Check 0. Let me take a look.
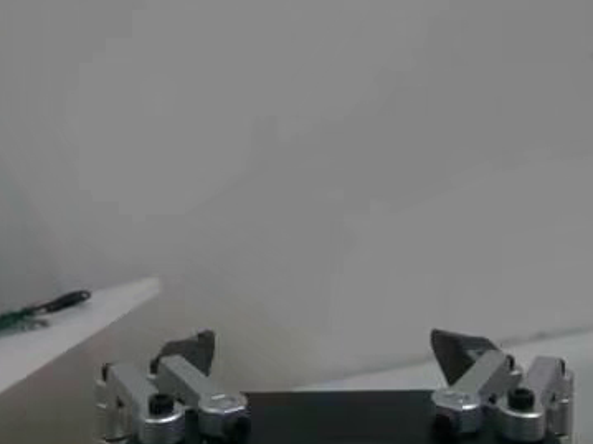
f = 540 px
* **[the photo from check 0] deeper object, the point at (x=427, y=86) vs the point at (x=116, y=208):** The point at (x=116, y=208)
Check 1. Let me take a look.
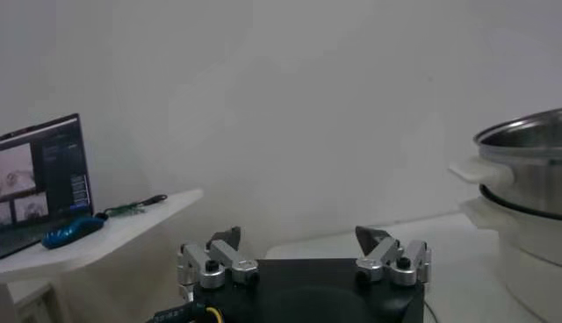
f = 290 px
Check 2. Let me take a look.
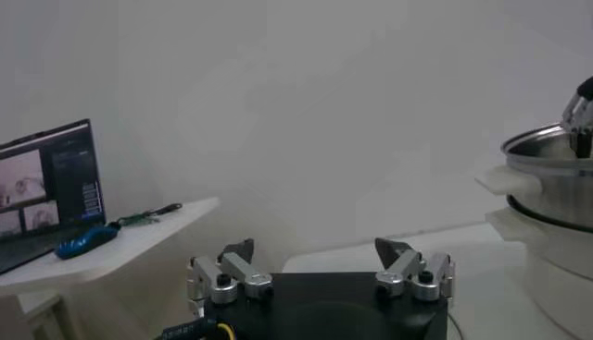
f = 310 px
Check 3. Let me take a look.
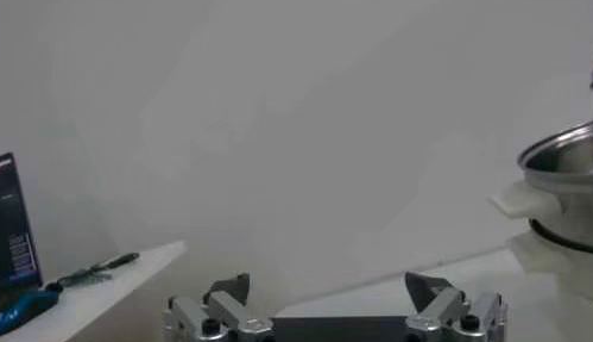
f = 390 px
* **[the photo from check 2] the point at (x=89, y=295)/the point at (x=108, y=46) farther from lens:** The point at (x=89, y=295)
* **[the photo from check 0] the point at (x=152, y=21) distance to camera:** 72.3 centimetres
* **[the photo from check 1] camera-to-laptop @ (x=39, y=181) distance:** 70.5 centimetres
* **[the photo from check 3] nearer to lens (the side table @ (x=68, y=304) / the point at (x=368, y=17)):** The side table @ (x=68, y=304)
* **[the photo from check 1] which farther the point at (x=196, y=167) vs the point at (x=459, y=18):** The point at (x=196, y=167)
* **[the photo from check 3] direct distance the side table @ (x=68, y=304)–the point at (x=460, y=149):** 66.9 centimetres
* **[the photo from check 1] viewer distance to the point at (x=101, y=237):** 45.3 centimetres
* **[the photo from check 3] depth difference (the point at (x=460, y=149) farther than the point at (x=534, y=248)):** 31.9 centimetres
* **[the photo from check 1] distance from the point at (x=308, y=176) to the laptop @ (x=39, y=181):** 66.8 centimetres
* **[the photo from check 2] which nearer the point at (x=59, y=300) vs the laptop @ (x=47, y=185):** The laptop @ (x=47, y=185)
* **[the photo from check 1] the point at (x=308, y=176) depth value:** 73.3 centimetres
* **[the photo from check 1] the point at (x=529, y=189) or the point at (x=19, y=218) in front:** The point at (x=529, y=189)
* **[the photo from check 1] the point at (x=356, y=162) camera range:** 70.5 centimetres
